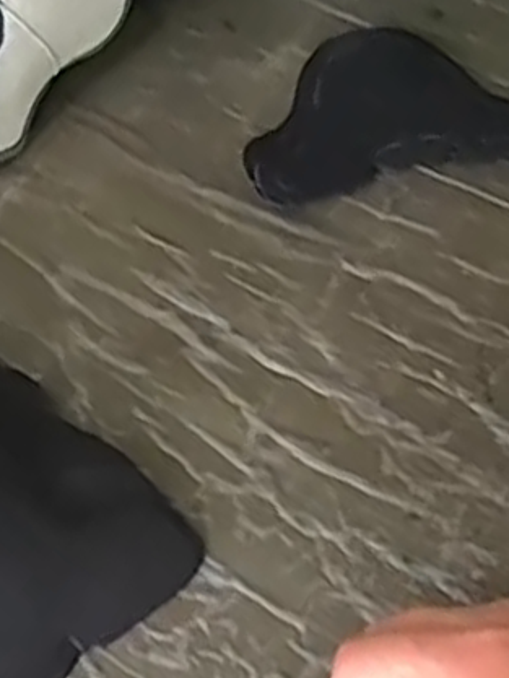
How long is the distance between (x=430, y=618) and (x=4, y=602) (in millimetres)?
136

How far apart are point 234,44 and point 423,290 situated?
164mm

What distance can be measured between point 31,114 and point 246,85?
0.102m

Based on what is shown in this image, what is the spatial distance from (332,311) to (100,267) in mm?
99

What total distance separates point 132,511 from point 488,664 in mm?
134

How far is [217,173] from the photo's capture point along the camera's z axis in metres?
0.473

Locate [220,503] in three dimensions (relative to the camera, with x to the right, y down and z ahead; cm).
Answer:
(-1.3, 5.8, 39.4)

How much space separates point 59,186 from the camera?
470 mm

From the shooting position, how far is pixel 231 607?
375mm

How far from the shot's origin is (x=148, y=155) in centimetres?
47.9

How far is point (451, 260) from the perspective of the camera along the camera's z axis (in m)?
0.445

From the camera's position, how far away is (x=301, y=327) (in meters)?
0.432

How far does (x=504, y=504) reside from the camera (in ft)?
1.288

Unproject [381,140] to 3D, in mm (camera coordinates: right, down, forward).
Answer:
(56, -89, 474)

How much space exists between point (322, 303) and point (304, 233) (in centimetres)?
3.5

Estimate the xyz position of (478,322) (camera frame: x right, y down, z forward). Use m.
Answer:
(0.089, -0.007, 0.433)

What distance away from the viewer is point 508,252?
450 mm

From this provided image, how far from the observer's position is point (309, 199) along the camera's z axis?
1.516 ft
